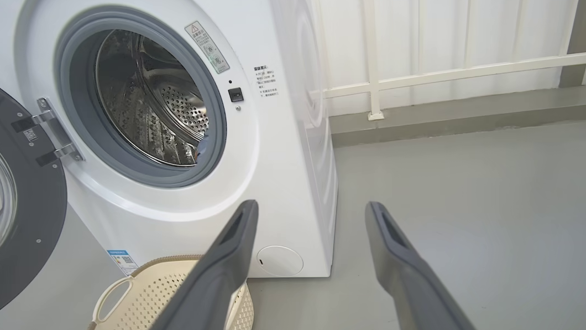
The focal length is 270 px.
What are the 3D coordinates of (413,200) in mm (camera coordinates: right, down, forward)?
(365, 107, 810)

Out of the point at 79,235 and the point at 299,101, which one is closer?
the point at 299,101

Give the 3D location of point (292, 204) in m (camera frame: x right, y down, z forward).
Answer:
(0.000, 0.074, 0.517)

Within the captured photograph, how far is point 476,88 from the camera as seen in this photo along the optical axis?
118.1 cm

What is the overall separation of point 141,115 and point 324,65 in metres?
0.74

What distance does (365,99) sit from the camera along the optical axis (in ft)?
4.04

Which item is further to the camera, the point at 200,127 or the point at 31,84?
the point at 200,127

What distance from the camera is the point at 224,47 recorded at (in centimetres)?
41.0

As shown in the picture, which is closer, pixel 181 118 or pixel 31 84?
pixel 31 84

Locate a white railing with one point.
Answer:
[475, 70]

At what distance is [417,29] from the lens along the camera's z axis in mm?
1056

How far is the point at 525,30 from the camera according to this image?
3.272 ft

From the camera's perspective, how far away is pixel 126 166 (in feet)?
1.88

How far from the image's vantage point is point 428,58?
1105 mm

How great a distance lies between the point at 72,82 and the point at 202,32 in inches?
11.22

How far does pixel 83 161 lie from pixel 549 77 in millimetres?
1703

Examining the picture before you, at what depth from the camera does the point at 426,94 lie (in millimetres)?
1227

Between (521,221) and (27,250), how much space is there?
1.06m
